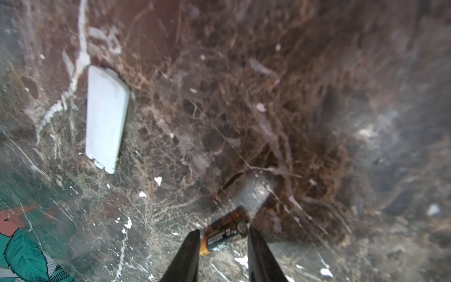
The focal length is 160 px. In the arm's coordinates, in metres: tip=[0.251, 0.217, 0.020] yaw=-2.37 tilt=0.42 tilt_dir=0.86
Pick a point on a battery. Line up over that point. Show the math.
Battery: pixel (221, 235)
Going straight down, the gripper lands at: (221, 236)
Offset right in the image: about 0.001 m
Offset up in the image: about 0.006 m
Image right, in the arm's axes = (cos(yaw), sin(yaw)) = (cos(-2.37), sin(-2.37)) = (-0.717, -0.697)
Image up, in the arm's axes = (-sin(yaw), cos(yaw)) = (0.697, -0.717)
Move = offset right * image right + offset up * image up = 0.001 * (-0.717, -0.697) + 0.006 * (0.697, -0.717) = (0.003, -0.005) m
Goal = tip + move = (0.251, 0.217) + (0.003, -0.005) = (0.254, 0.212) m
Length of the move = sqrt(0.003^2 + (-0.005)^2) = 0.006 m
Lined up already (within 0.02 m)? 0.006 < 0.02, so yes
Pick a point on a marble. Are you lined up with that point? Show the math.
Marble: pixel (292, 97)
Going straight down, the gripper lands at: (221, 236)
Offset right in the image: about 0.024 m
Offset up in the image: about 0.077 m
Image right, in the arm's axes = (cos(yaw), sin(yaw)) = (cos(-2.37), sin(-2.37)) = (-0.717, -0.697)
Image up, in the arm's axes = (-sin(yaw), cos(yaw)) = (0.697, -0.717)
Move = offset right * image right + offset up * image up = 0.024 * (-0.717, -0.697) + 0.077 * (0.697, -0.717) = (0.036, -0.072) m
Goal = tip + move = (0.251, 0.217) + (0.036, -0.072) = (0.287, 0.145) m
Length of the move = sqrt(0.036^2 + (-0.072)^2) = 0.080 m
Lined up (within 0.02 m)? 0.080 >= 0.02, so no
